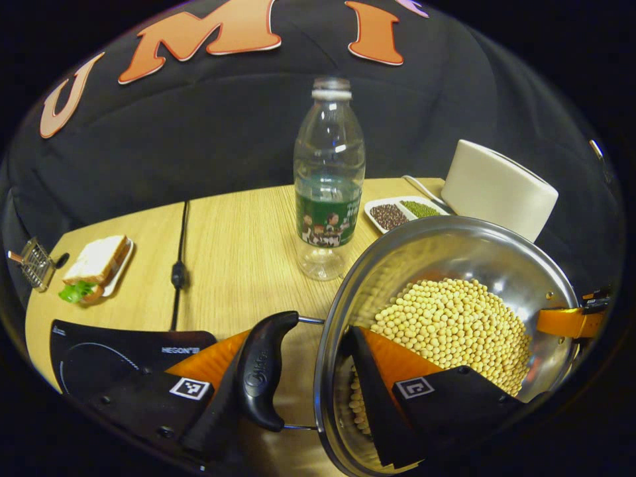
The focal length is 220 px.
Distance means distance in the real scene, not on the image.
Between pixel 226,91 and pixel 175,309, the distance is 16 in.
distance from the plastic bottle at 328,192 to the black side handle at 264,370 is roughly 5 in
The scene depth at the black side handle at 264,370 is 3 in.
From where the picture was taken, the plastic bottle at 328,192 is about 6 in away.
From the viewpoint, pixel 438,111 is farther than pixel 226,91 by approximately 4 in.
When pixel 175,309 and pixel 153,106 are compared by distance to the camera, the closer is pixel 175,309.
In this photo, of pixel 436,199 and pixel 290,245, the more distant one is pixel 436,199.
